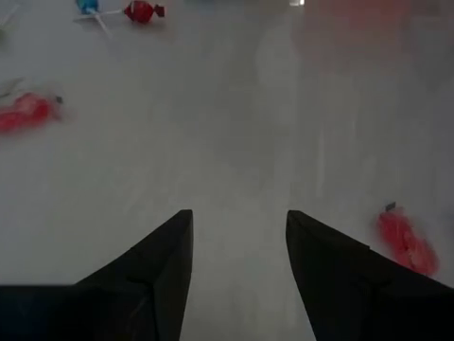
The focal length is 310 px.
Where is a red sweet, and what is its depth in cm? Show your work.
Location: (414, 255)
Opposite edges: (393, 255), (416, 236)
Apparent span = sqrt((416 - 393)^2 + (255 - 236)^2) = 30 px
Real span: about 2.0 cm
Distance from the camera = focal length * real span / apparent span = 310 * 2.0 / 30 = 20.7 cm
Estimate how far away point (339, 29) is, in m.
0.32
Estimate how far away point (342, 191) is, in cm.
22.3
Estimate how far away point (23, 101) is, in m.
0.23
